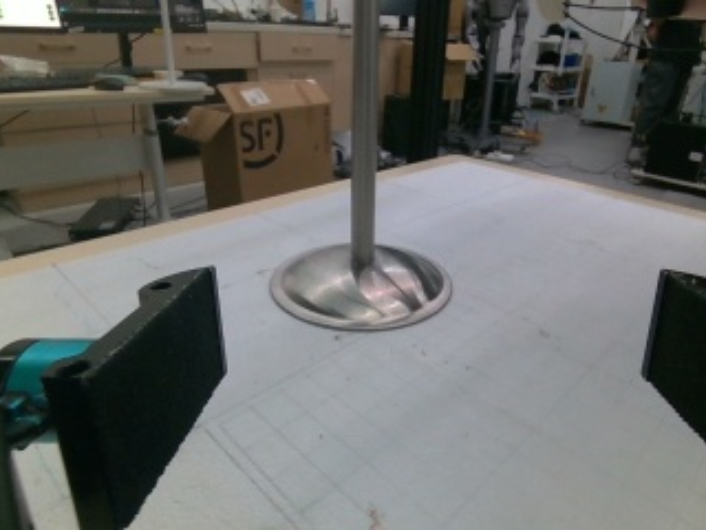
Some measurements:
Between the spot at pixel 576,310 and the spot at pixel 190,299, what's closest to the camera?
(1) the spot at pixel 190,299
(2) the spot at pixel 576,310
(1)
Measure the spot at pixel 190,188 to the spot at pixel 190,299, straight line.
(1) 70.0 centimeters
(2) 34.3 centimeters
(3) 142.8 centimeters
(4) 291.3 centimeters
(4)
How far into the scene is the spot at pixel 190,188, counting from the camera?
(1) 134.0 centimeters
(2) 281.8 centimeters
(2)
Range to the spot at pixel 462,497?
(1) 21.6 centimeters
(2) 46.4 centimeters
(3) 4.7 centimeters
(4) 10.1 centimeters
(1)
How far back from the lens is the spot at pixel 535,475?
(1) 22.7 centimeters
(2) 42.8 centimeters
(1)
Guess how far the spot at pixel 120,509 is from the lens.
(1) 14.0 centimeters
(2) 6.4 centimeters
(3) 9.5 centimeters
(4) 4.3 centimeters
(2)
Range to the spot at pixel 356,155?
(1) 35.7 centimeters
(2) 16.6 centimeters
(1)
I'm wondering how far the spot at pixel 462,497 is from the spot at pixel 120,509.
(1) 18.8 centimeters
(2) 12.6 centimeters
(3) 41.8 centimeters
(4) 28.0 centimeters
(1)
